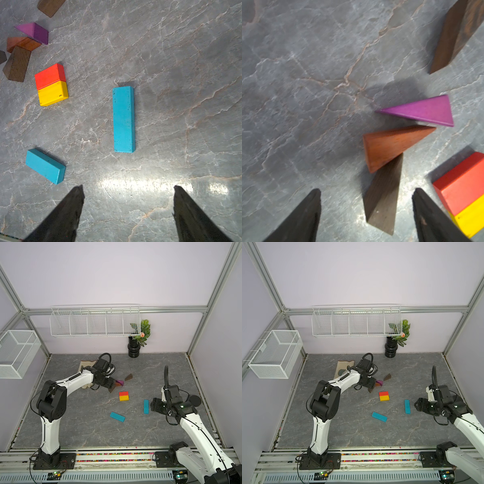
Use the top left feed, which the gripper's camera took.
viewer distance to point column 185, row 125: 0.185 m
viewer distance to the long teal bar at pixel column 124, row 118: 0.203 m
viewer distance to point column 9, row 48: 0.272 m
viewer distance to point column 54, row 115: 0.271 m
viewer distance to point column 192, row 174: 0.184 m
viewer distance to point column 76, row 67: 0.248 m
